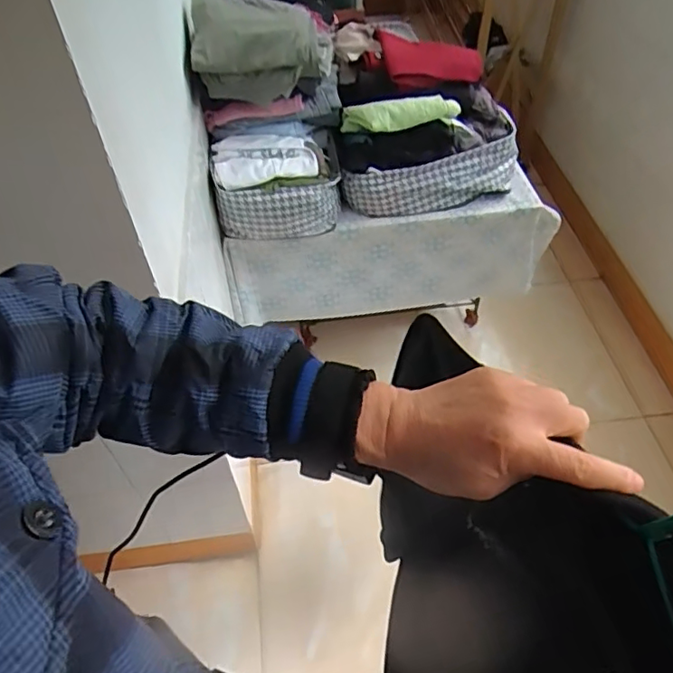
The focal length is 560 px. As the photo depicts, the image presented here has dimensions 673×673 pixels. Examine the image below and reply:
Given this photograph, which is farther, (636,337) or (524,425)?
(636,337)

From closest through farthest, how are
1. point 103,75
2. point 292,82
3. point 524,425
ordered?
point 524,425 → point 103,75 → point 292,82

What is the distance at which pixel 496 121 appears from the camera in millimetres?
1414

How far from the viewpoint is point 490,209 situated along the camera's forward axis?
1.46 meters

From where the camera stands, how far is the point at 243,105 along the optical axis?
1227 mm

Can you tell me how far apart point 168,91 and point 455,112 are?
63.3cm

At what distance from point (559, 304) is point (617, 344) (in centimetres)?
26.5

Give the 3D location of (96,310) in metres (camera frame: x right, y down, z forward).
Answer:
(-0.157, -0.017, 0.368)

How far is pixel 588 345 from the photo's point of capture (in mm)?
2018

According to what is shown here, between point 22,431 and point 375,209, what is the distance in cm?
125.7

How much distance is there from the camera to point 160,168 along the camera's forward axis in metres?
1.17

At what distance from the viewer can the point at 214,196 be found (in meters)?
1.34

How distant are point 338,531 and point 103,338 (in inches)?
51.69

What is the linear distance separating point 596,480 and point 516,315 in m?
1.77

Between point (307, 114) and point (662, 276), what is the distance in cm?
134.2

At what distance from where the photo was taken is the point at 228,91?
119.0 cm

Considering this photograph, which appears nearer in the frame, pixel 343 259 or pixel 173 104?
pixel 173 104

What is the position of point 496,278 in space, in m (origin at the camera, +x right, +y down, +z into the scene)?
(0.459, -0.168, 1.621)

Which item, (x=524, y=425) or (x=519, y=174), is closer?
(x=524, y=425)

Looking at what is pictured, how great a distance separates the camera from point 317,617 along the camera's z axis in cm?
142.5

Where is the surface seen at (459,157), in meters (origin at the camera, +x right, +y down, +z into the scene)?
(0.294, -0.429, 1.353)

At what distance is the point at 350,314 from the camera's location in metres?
1.64

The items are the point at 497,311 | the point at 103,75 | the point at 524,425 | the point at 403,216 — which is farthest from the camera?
the point at 497,311
